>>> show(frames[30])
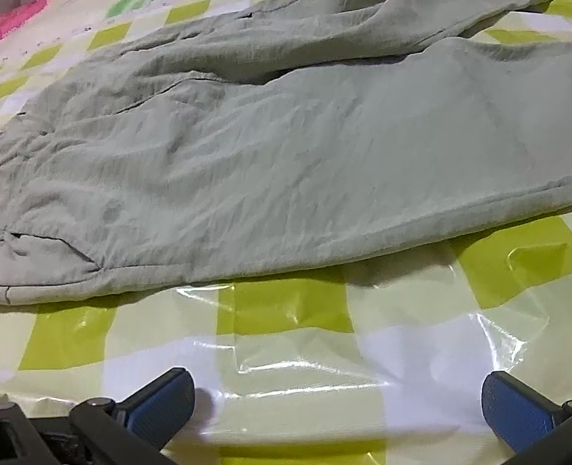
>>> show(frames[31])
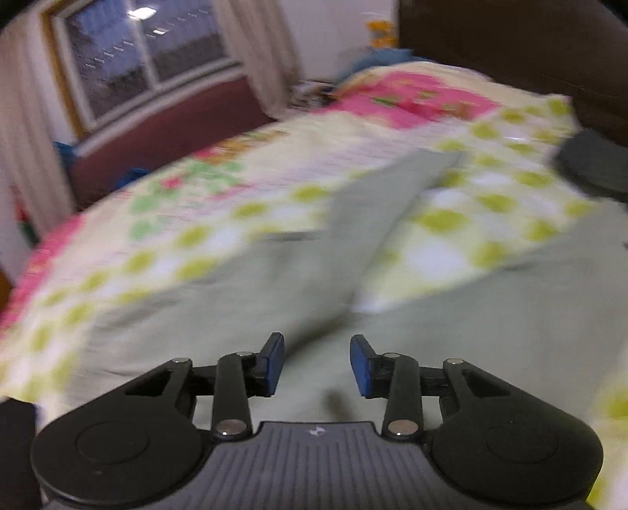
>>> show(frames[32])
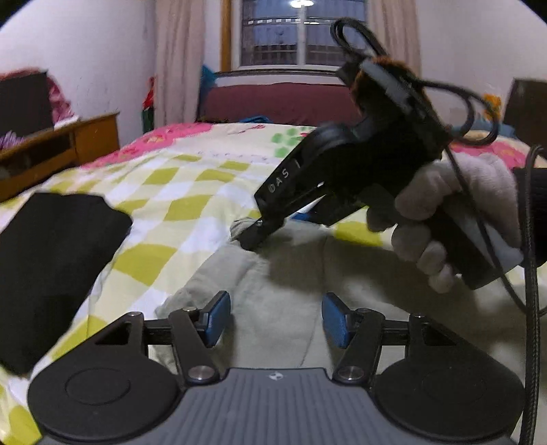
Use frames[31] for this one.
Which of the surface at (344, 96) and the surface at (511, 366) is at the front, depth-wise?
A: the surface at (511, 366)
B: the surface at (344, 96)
A: the surface at (511, 366)
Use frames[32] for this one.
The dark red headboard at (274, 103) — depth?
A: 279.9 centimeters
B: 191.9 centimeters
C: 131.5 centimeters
B: 191.9 centimeters
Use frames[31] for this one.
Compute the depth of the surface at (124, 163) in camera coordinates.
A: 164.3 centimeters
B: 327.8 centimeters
A: 164.3 centimeters
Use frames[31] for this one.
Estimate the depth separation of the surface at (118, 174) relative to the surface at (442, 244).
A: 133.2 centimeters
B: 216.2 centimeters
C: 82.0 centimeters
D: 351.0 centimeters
A: 133.2 centimeters
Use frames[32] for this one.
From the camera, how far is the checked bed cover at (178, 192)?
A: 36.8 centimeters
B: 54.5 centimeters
A: 36.8 centimeters
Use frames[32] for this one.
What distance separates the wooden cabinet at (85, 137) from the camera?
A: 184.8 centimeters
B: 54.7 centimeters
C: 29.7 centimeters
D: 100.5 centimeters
D: 100.5 centimeters
